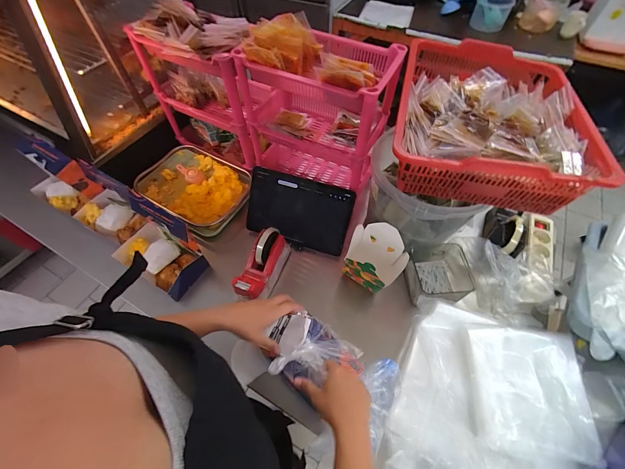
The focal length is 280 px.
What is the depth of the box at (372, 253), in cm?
62.7
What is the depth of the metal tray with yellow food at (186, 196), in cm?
78.6
